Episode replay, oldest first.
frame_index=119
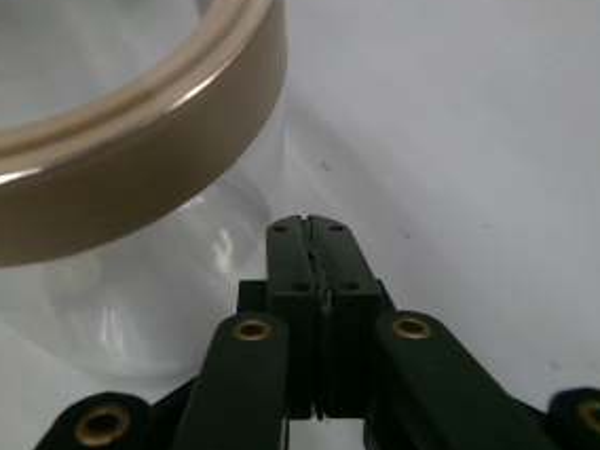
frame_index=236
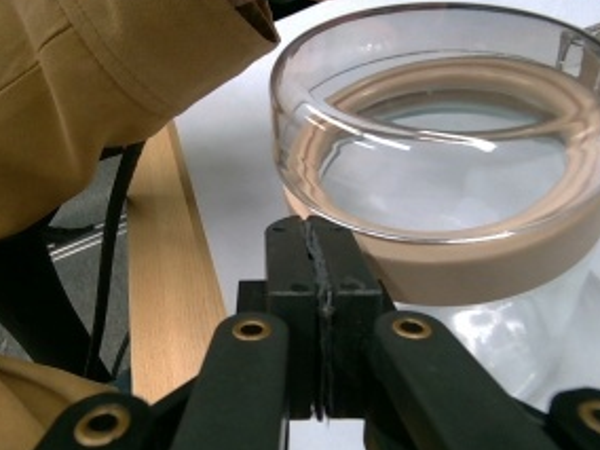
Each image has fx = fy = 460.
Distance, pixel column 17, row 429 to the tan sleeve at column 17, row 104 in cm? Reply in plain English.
My estimate is 14.7 centimeters.
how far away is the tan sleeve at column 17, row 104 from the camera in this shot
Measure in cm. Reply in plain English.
That's 19.5 centimeters.
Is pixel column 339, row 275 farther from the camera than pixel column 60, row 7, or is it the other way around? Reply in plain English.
Pixel column 60, row 7 is further away.
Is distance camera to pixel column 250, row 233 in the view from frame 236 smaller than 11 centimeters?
No
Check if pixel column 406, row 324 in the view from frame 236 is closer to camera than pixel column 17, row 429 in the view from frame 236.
Yes
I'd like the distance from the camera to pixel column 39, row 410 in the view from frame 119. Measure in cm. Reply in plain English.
Its depth is about 11.7 centimeters.
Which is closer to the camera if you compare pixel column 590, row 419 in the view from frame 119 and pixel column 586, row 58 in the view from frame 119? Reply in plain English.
Pixel column 590, row 419 in the view from frame 119.
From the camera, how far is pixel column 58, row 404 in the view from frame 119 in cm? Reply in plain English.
Roughly 11.8 centimeters from the viewpoint.
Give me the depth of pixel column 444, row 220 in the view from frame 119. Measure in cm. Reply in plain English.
Around 15.2 centimeters.
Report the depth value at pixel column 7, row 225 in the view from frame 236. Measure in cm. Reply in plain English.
Around 24.0 centimeters.
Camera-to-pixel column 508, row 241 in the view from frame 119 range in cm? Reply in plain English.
Estimated at 14.9 centimeters.
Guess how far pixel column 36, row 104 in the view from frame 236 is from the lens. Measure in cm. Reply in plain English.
Somewhere near 19.6 centimeters.
